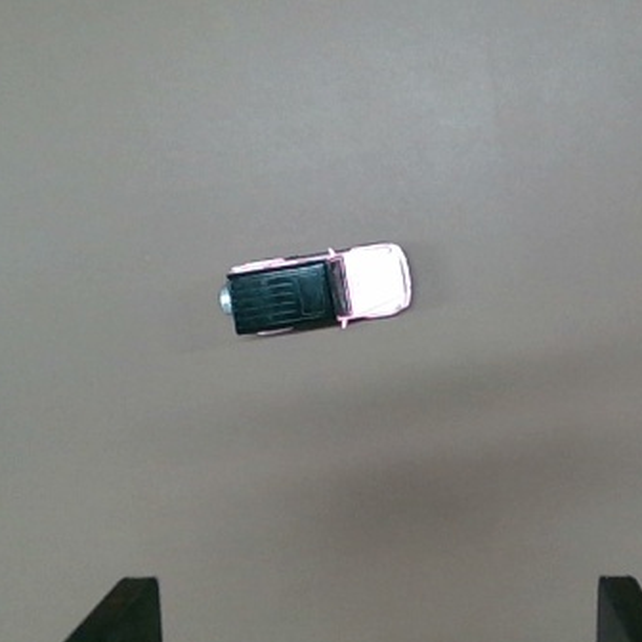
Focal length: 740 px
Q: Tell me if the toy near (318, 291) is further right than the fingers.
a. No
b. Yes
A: a
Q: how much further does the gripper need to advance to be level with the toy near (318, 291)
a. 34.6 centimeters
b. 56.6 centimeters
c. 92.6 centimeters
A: a
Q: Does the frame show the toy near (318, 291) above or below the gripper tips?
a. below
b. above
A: b
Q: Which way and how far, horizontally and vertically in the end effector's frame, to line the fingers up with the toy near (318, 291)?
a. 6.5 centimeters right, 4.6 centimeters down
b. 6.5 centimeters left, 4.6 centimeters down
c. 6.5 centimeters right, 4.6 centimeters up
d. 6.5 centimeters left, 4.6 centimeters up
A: d
